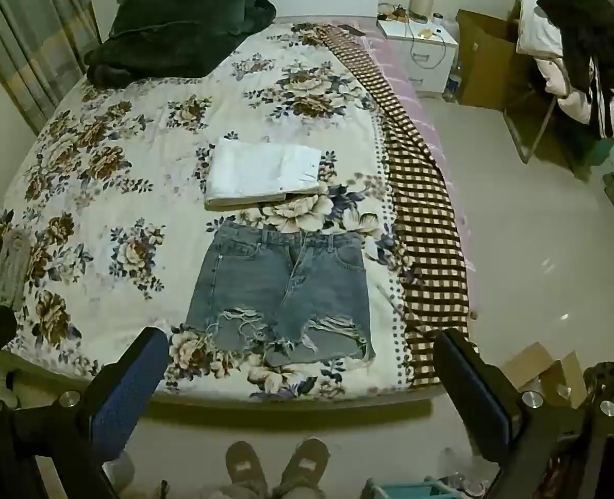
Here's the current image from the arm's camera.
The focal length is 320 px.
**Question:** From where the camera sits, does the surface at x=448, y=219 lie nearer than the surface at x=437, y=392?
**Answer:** nope

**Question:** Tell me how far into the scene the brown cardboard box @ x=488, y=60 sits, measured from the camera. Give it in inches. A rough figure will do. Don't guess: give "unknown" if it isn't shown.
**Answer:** 61

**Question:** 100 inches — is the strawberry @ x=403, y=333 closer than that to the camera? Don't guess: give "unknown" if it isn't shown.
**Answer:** unknown

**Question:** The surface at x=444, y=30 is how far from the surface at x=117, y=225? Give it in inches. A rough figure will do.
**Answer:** 86

